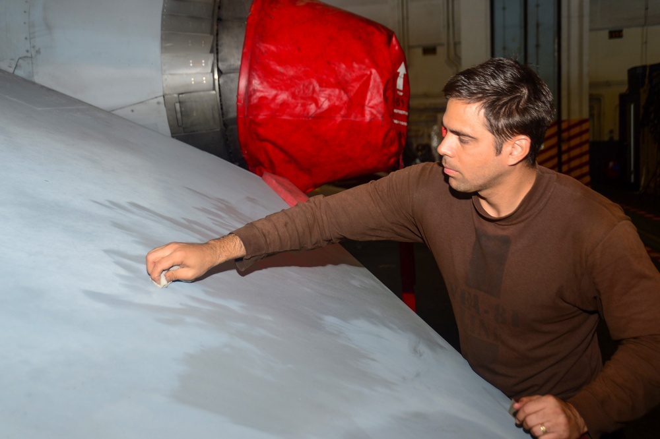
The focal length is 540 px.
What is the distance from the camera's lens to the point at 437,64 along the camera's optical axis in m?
9.56

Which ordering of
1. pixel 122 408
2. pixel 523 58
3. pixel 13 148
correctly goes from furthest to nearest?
pixel 523 58 > pixel 13 148 > pixel 122 408

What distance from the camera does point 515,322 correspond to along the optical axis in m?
1.23

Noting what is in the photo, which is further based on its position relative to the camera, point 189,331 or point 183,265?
point 183,265

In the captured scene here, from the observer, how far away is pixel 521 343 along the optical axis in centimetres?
125

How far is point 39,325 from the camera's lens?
71 cm

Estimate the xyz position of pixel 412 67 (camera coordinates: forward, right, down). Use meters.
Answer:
(9.72, 1.47, -2.72)

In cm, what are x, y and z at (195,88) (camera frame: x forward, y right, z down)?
(204, -50, -49)

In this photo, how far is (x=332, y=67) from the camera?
209cm

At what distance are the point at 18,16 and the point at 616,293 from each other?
2.04m

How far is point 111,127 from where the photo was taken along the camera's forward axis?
1.75 meters

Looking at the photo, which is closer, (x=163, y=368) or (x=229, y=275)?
(x=163, y=368)

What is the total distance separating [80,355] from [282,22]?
1694 mm

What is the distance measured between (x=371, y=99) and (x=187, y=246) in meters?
1.29

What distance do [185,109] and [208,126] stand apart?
105 mm

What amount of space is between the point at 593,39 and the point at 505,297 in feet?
33.0

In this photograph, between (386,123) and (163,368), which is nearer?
(163,368)

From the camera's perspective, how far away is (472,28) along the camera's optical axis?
792 cm

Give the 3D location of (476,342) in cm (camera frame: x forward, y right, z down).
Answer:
(131, 35, 30)

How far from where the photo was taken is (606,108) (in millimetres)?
9922

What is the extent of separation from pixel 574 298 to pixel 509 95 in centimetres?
45

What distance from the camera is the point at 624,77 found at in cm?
967

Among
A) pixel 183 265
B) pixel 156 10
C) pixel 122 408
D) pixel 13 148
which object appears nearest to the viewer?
pixel 122 408
